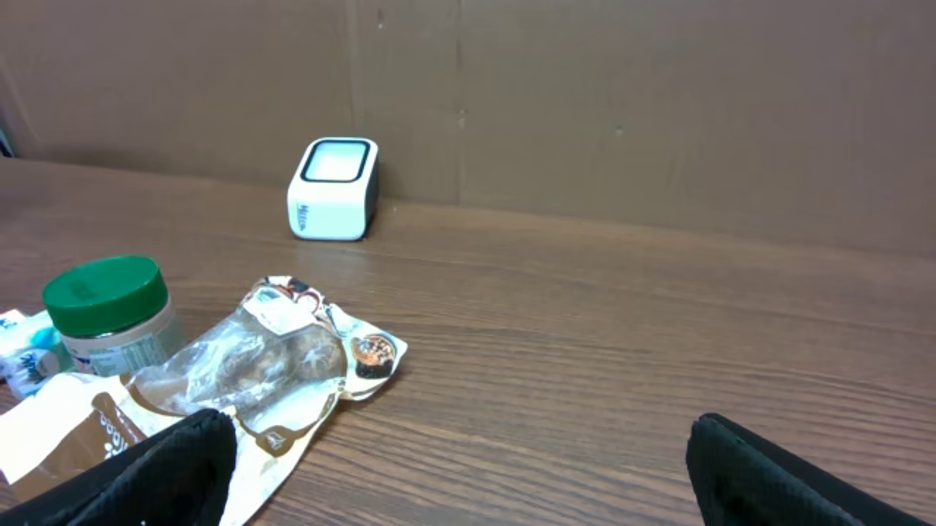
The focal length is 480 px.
<question>What is the distance between the camera and the packet @ <290, 357>?</question>
<answer>About 13 inches.</answer>
<question>How much farther forward along the approach axis is the round green lid than the fingertips?</question>
<answer>Looks like 8 inches.</answer>
<question>What lateral correction lines the TCP up with the packet @ <290, 357>?</question>
<answer>Just about 5 inches left.</answer>
<question>How far to the left or right of where the gripper is pointing is the round green lid?</question>
<answer>My estimate is 9 inches left.</answer>
